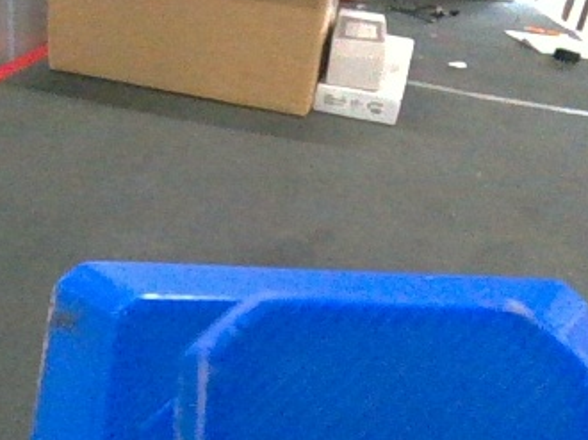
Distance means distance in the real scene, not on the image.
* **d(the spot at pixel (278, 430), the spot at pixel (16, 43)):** 139.1 cm.
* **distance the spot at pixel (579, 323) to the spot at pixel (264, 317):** 3.1 cm.
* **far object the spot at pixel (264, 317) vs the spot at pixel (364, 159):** The spot at pixel (364, 159).
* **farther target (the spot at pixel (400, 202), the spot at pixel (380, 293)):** The spot at pixel (400, 202).
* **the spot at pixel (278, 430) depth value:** 6.0 cm.
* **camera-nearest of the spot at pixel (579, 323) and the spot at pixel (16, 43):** The spot at pixel (579, 323).
